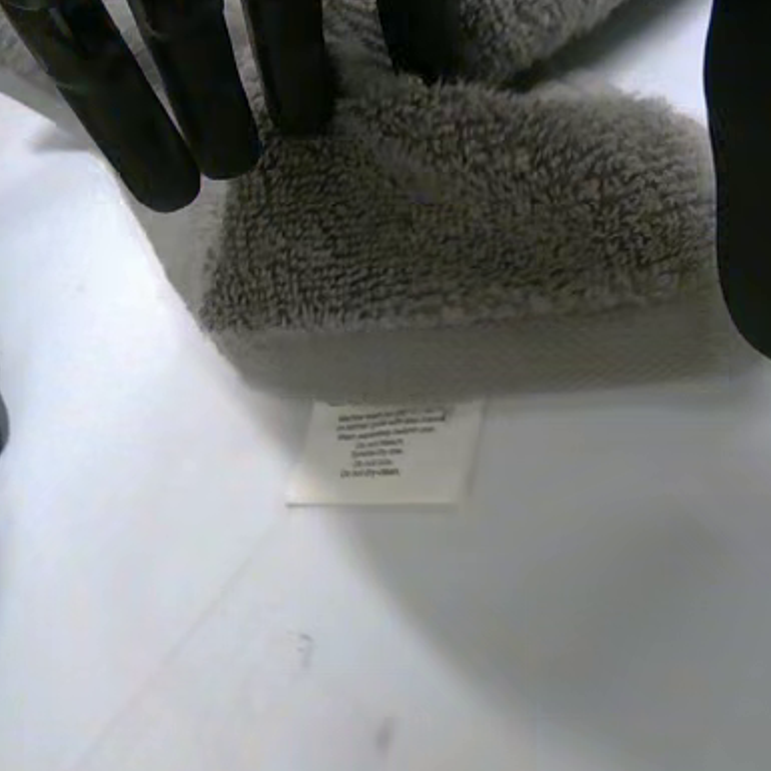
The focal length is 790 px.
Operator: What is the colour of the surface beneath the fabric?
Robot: The surface is white.
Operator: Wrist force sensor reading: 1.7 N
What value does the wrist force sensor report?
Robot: The wrist force sensor reports 1.7 N.
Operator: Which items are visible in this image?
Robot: The image shows a piece of fabric, a printed tag, a pale surface and dark gripper fingers.
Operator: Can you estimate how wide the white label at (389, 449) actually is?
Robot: 0.023 m
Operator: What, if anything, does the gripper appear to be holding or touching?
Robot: A grey, towel-like fabric
